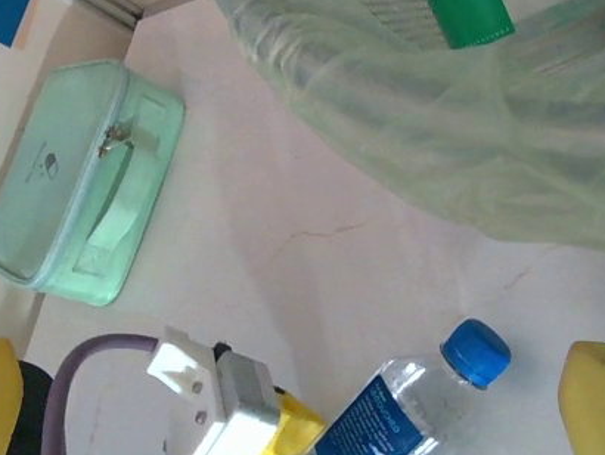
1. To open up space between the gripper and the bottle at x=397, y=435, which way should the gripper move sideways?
Left
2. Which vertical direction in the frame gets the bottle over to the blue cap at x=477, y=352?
Up
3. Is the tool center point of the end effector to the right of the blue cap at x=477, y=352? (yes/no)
No
